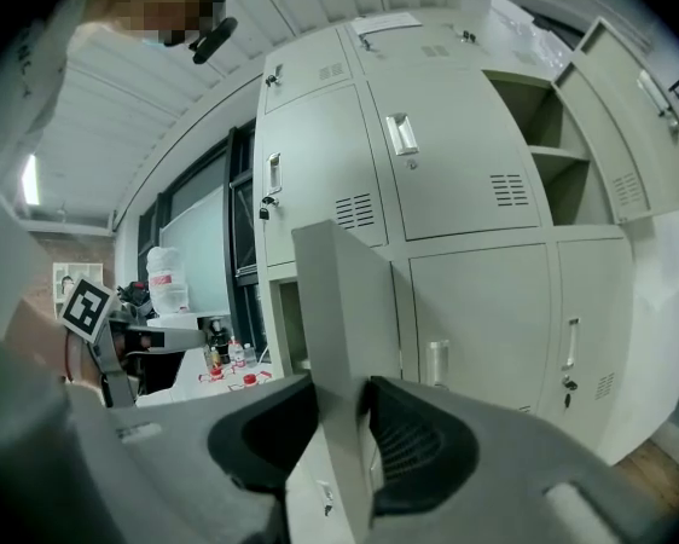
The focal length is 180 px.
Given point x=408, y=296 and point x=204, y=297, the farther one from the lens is point x=204, y=297.
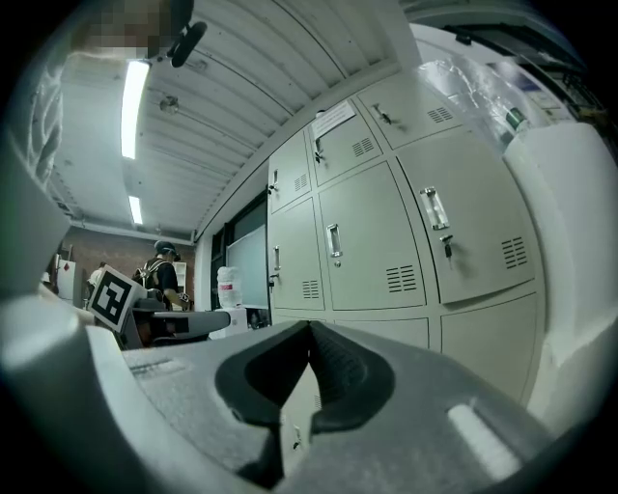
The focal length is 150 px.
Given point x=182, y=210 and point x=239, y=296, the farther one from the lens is point x=182, y=210.
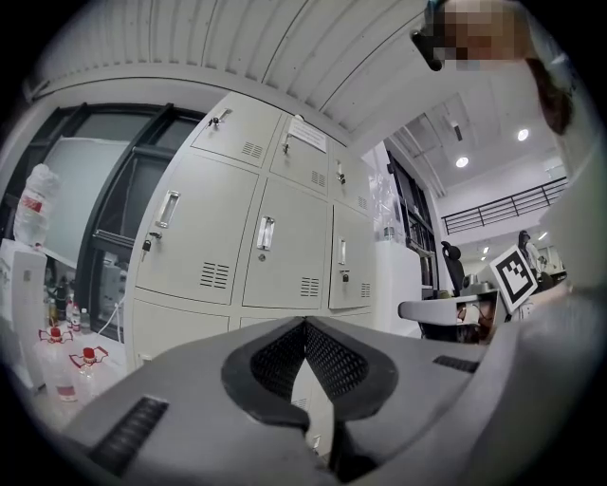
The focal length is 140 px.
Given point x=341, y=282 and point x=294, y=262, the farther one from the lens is point x=341, y=282.
